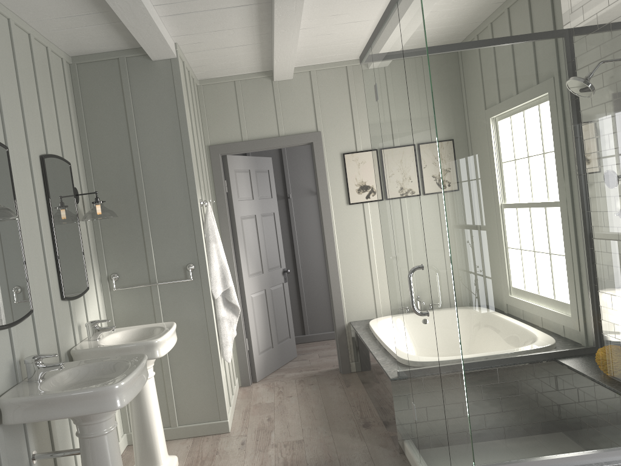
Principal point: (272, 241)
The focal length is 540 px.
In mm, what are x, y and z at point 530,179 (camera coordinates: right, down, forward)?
(929, -224, 1935)

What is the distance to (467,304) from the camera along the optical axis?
1959 mm

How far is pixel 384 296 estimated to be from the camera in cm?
485

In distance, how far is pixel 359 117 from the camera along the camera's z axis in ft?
15.7

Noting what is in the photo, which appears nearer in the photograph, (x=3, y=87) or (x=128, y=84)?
(x=3, y=87)

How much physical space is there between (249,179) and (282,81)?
37.9 inches

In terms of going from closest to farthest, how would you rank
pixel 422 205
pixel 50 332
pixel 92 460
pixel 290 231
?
pixel 422 205 < pixel 92 460 < pixel 50 332 < pixel 290 231

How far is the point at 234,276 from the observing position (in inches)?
190

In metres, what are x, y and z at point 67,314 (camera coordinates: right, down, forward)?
(-1.21, 0.43, 3.14)

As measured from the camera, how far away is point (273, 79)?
470 cm

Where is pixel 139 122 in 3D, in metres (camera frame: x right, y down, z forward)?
(-0.94, -0.84, 3.76)

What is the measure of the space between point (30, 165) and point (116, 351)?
113 cm

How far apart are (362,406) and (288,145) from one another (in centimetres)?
230

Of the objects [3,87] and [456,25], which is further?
[3,87]

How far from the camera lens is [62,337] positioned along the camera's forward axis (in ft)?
9.96

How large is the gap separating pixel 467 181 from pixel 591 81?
0.56m

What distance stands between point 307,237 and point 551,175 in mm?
4254

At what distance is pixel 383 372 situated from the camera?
11.2 ft

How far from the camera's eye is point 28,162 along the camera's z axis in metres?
2.89

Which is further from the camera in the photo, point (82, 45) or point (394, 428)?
point (82, 45)

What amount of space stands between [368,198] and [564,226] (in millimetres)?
2879

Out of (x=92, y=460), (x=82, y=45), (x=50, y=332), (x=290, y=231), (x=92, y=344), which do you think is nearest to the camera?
(x=92, y=460)

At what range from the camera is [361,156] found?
188 inches
